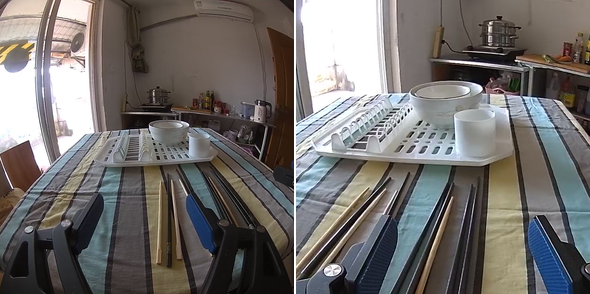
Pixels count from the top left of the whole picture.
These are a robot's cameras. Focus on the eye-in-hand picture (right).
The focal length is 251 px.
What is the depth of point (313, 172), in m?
0.377
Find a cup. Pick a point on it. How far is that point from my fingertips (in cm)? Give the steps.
Where the fingertips would meet: pixel (462, 226), depth ≈ 12.9 cm
Cup: pixel (474, 132), depth ≈ 38.1 cm
Ahead = object depth − fingertip depth = 38.1 − 12.9 = 25.2 cm
Right of the fingertips ≈ 2.0 cm
Down from the fingertips ≈ -7.4 cm
Distance = √(ahead² + right² + down²) = √(25.2² + 2.0² + (-7.4)²) = 26.3 cm
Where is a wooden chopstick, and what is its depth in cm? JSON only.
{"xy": [428, 262], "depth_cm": 23.3}
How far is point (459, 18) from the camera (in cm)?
175.7
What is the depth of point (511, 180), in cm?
36.5
